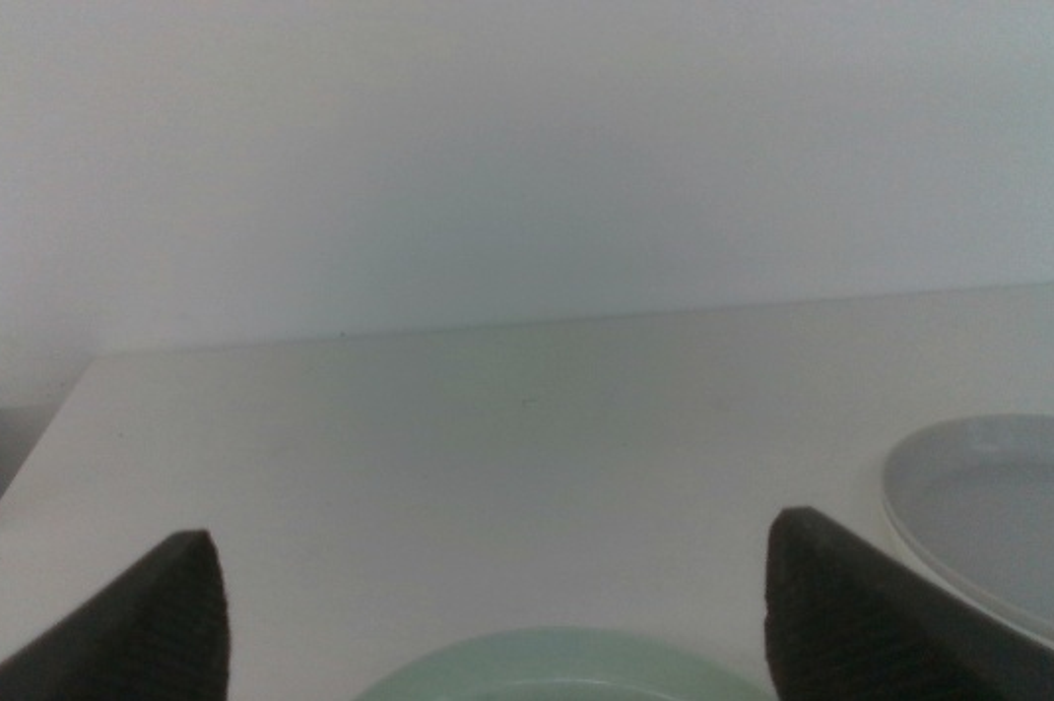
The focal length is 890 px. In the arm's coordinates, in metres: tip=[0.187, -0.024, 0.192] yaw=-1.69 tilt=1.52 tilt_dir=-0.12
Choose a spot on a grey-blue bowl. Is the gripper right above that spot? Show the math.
Grey-blue bowl: pixel (1007, 520)
Where the gripper would land: below the picture
Gap right in the picture ≈ 0.249 m
Gap up in the picture ≈ 0.260 m
Picture right, in the arm's axes = (cos(yaw), sin(yaw)) = (cos(-1.69), sin(-1.69)) = (-0.119, -0.993)
Picture up, in the arm's axes = (-sin(yaw), cos(yaw)) = (0.993, -0.119)
Move = gap right × picture right + gap up × picture up = 0.249 × (-0.119, -0.993) + 0.260 × (0.993, -0.119) = (0.229, -0.278) m
New position = tip + move = (0.187, -0.024) + (0.229, -0.278) = (0.416, -0.302) m
Distance to move = √(0.229² + (-0.278)²) = 0.360 m
Lined up (within 0.02 m)? 0.360 ≥ 0.02, so no
